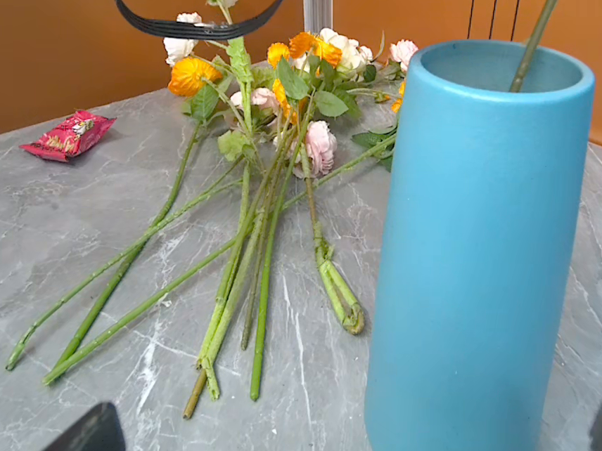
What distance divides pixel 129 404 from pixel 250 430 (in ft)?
0.266

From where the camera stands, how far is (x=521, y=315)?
19.0 centimetres

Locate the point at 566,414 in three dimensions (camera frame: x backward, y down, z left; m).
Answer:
(-0.299, 0.111, -0.169)

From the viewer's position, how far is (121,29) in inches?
28.52

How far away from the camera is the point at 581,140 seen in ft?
0.523

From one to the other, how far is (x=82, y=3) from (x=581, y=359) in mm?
726

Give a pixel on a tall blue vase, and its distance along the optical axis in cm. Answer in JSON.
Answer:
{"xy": [481, 272], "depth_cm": 18.1}

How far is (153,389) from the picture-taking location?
0.339 m

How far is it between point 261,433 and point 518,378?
164 millimetres

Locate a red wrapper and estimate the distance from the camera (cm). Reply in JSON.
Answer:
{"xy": [67, 133], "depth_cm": 58.6}

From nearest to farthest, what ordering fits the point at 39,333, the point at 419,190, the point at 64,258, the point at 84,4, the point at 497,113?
the point at 497,113 → the point at 419,190 → the point at 39,333 → the point at 64,258 → the point at 84,4

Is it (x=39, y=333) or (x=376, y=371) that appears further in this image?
(x=39, y=333)

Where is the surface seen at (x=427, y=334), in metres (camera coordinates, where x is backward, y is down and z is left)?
(-0.206, 0.043, -0.056)

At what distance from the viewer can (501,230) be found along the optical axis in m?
0.170

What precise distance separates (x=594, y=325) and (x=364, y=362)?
17.9 cm

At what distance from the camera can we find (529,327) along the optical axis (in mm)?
195

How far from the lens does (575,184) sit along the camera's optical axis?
6.61 inches

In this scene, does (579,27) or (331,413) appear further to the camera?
(579,27)

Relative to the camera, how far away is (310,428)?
309 mm
